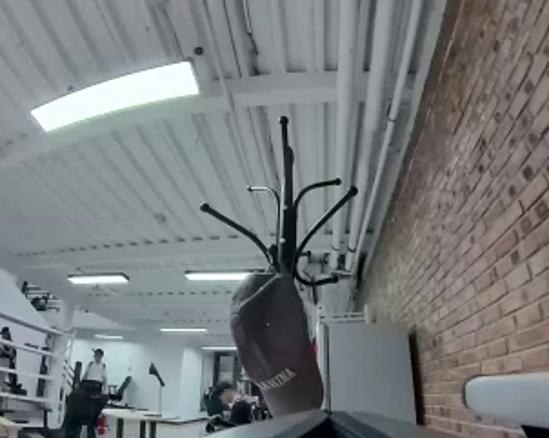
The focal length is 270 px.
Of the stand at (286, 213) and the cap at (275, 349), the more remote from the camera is the stand.
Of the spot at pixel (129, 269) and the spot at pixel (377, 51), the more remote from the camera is the spot at pixel (129, 269).
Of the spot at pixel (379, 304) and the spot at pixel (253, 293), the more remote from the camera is the spot at pixel (379, 304).
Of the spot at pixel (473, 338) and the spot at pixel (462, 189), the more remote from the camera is the spot at pixel (462, 189).
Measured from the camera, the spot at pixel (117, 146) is 240.3 cm away.
